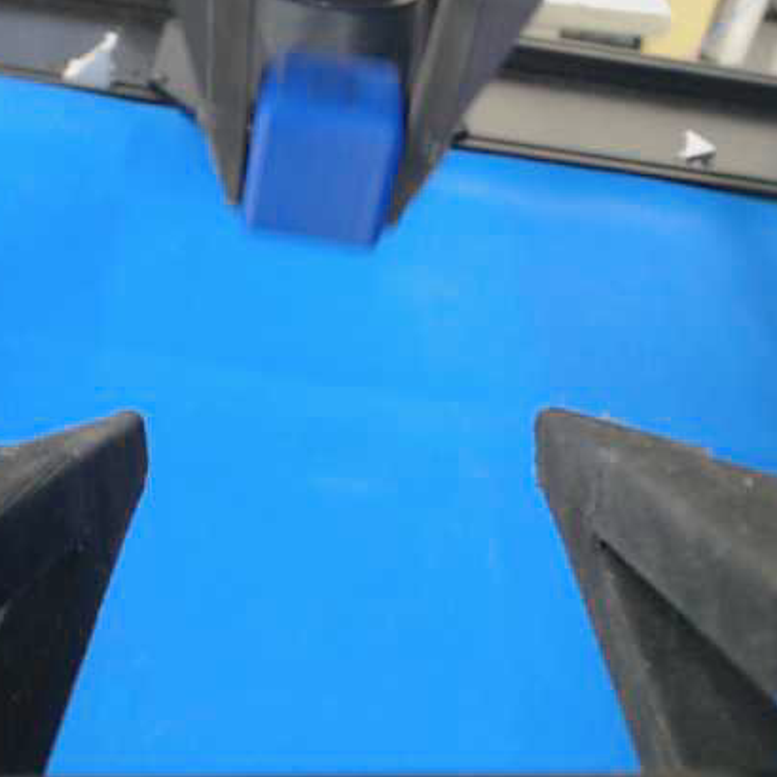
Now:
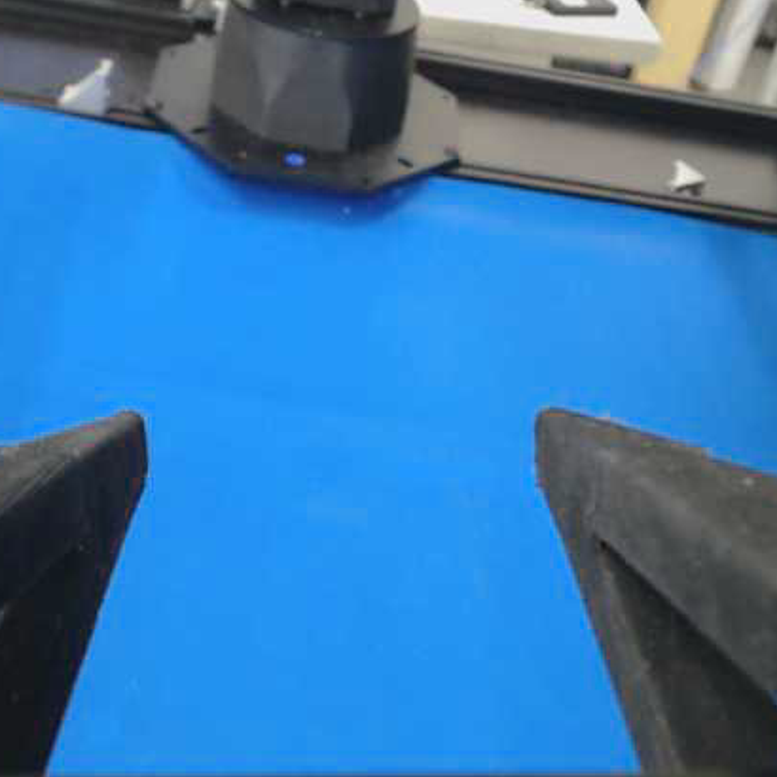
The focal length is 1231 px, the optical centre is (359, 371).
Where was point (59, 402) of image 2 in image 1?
[66, 379]
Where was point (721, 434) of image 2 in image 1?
[733, 407]
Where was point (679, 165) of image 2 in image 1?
[689, 136]
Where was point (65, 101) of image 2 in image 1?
[69, 75]
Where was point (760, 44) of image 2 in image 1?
[770, 17]
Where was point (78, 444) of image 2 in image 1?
on the gripper
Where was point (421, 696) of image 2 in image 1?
[433, 671]
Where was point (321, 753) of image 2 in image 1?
[332, 729]
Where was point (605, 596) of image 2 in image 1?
on the gripper
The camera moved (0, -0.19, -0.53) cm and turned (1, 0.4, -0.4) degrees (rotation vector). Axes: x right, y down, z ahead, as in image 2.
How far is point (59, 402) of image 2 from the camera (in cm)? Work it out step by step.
Match in image 1: (66, 379)
Lens distortion: small
Without the rotation = (66, 379) rotated by (-1, -0.4, 0.4) degrees = (57, 398)
Shift in y = 398 − 402 = -4 px, too small to triangulate
Estimated depth ≈ 56.0 cm
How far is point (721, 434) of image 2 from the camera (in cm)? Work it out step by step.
Match in image 1: (733, 407)
Lens distortion: small
Without the rotation = (733, 407) rotated by (-1, -0.4, 0.4) degrees = (724, 431)
Shift in x = 724 − 721 = 3 px, too small to triangulate
Estimated depth ≈ 62.5 cm
